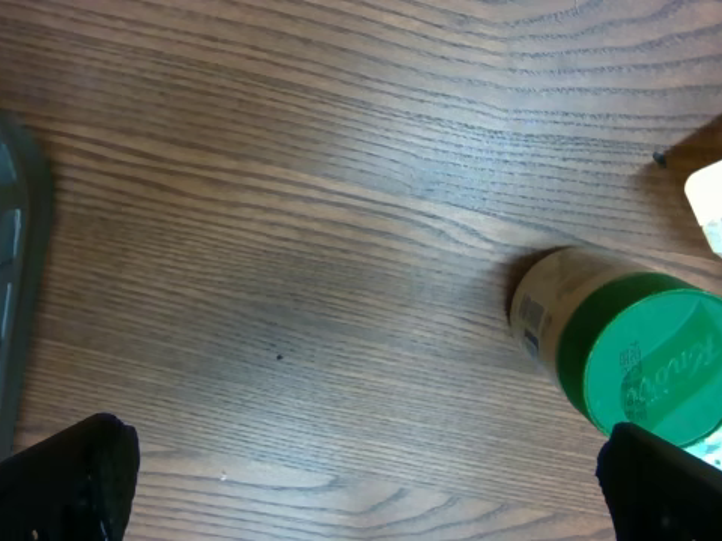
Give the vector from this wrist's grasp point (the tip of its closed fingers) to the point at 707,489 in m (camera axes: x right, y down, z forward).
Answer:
(0.049, -0.003, -0.028)

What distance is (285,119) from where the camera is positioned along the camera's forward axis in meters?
0.233

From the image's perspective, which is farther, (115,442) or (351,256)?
(351,256)

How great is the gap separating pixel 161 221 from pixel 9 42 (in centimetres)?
10.3

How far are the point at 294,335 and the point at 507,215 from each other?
0.126m

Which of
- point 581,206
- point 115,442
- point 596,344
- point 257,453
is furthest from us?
point 257,453

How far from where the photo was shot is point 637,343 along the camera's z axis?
17.6 centimetres

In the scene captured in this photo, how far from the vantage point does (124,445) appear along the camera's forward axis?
9.8 cm

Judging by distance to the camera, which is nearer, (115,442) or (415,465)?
(115,442)

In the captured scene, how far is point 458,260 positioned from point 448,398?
0.078m

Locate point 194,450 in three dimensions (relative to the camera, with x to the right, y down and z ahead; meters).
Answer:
(-0.092, 0.099, 0.269)

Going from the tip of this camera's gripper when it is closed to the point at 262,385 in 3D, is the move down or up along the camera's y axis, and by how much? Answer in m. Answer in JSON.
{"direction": "down", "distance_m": 0.028}

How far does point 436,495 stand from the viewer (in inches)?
11.06

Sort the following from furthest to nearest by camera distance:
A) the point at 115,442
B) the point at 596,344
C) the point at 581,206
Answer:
the point at 581,206 → the point at 596,344 → the point at 115,442

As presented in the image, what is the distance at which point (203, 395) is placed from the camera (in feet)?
0.861

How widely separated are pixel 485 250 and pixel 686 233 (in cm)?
10.7

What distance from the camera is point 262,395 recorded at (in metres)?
0.264

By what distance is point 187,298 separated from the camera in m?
0.251

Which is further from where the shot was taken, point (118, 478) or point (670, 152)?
point (670, 152)

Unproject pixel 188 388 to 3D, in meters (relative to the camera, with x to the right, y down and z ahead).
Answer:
(-0.092, 0.063, 0.261)

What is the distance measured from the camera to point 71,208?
0.239m

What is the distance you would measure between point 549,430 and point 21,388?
28.7 cm

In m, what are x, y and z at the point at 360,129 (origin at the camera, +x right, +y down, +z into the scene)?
(0.000, -0.068, 0.236)

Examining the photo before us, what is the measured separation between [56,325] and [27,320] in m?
0.013

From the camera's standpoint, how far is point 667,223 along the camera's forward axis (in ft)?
0.823

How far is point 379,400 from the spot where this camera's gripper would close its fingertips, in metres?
0.176

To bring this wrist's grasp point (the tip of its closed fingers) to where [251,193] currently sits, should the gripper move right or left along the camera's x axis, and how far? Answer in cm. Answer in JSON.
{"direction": "left", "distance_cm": 5.3}
